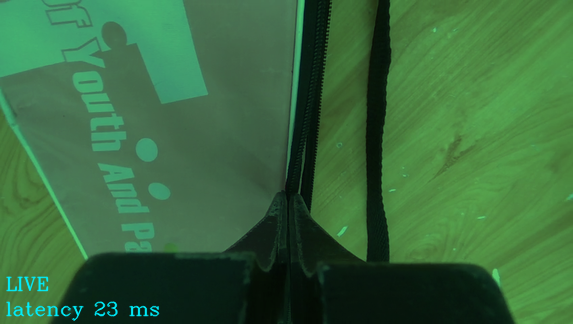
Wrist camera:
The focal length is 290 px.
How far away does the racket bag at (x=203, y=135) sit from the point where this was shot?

About 15.6 cm

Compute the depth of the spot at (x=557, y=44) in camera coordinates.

About 13.1 cm

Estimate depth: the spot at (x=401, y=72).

About 14.0 cm

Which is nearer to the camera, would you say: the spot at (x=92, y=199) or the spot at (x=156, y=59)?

The spot at (x=156, y=59)

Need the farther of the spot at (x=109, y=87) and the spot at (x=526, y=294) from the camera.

The spot at (x=526, y=294)

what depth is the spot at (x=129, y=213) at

About 17.6 cm

